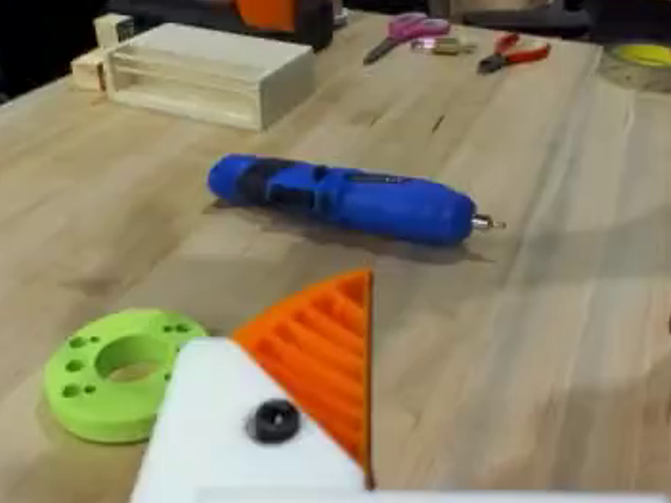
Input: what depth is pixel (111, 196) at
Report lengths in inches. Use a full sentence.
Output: In camera coordinates, pixel (111, 196) has a depth of 22.3 inches.
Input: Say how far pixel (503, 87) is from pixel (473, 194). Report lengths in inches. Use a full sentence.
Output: Pixel (473, 194) lies at a distance from pixel (503, 87) of about 10.1 inches.
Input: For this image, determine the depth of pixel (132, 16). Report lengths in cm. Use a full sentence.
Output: The distance from the camera to pixel (132, 16) is 80.7 centimeters.
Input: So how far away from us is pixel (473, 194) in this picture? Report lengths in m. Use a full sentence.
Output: From where the picture was taken, pixel (473, 194) is about 0.572 meters away.
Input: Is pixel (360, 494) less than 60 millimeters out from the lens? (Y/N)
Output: N.
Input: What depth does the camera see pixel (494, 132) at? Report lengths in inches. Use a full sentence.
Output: The camera sees pixel (494, 132) at a depth of 26.5 inches.
